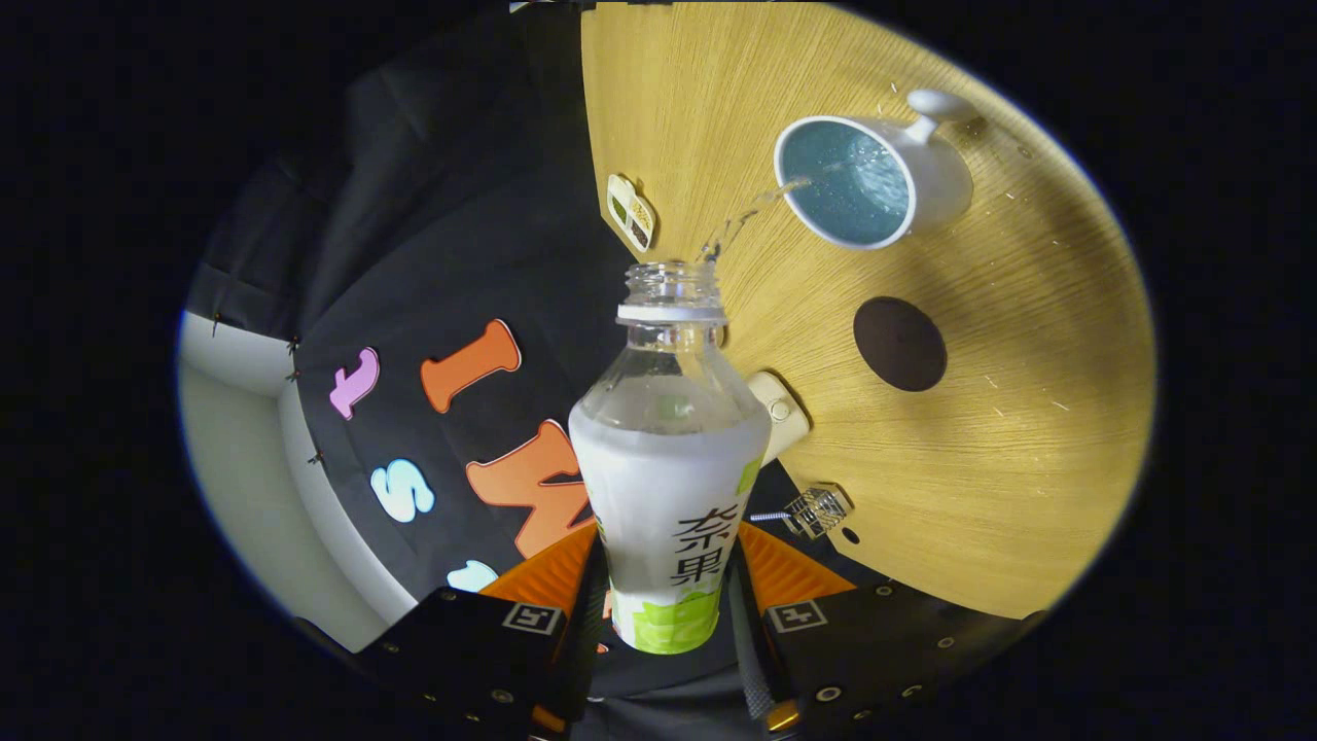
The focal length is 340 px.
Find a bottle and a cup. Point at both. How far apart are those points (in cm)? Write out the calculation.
Bottle: at (668, 463), depth ~ 7.9 cm
Cup: at (859, 180), depth ~ 17.4 cm
Gap across the image ~ 24.1 cm
Depth gap = 17.4 - 7.9 = 9.5 cm
Straight-line distance = sqrt(gap across the image**2 + depth gap**2) = sqrt(24.1**2 + 9.5**2) = 25.9 cm
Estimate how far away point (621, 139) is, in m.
0.41
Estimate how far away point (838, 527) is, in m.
0.64
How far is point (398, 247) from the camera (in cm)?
78.0
